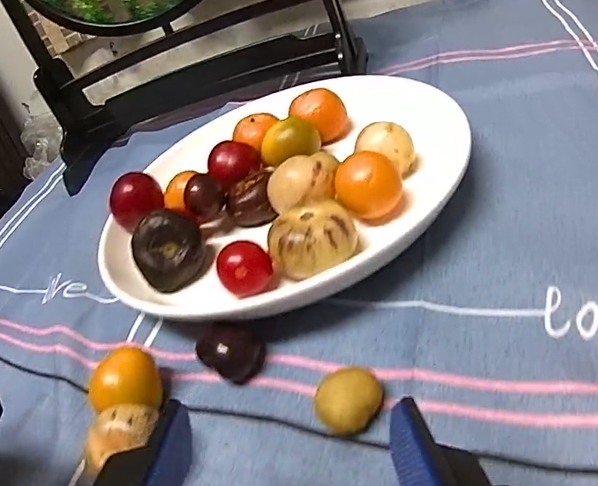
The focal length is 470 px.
How far back from the spot at (570, 193) is the spot at (132, 11) along the optical axis (inches)? Tell me briefly. Around 8.2 in deeper.
Estimate the camera's range to the spot at (8, 416). Answer in inches. Tell me briefly. The spot at (8, 416) sits about 10.2 in away.
What's the distance to the spot at (28, 318) from the camera position (inches)? Tell me briefly. Roughly 13.2 in.
I want to know how far the spot at (8, 416) is from the spot at (28, 318). Answer in inches. Tell me briefly. I get 3.8 in.
Between the spot at (570, 193) and the spot at (589, 87), what's the distance (inches)? Tell me briefly. About 5.0 in, straight-line.
how much further back is the spot at (589, 87) compared to the spot at (438, 402)
Answer in inches. Tell me briefly. Estimated 4.6 in.
I want to know how far the spot at (556, 197) is from the camera. Answer in inches. Tell me briefly. 9.2 in, roughly.
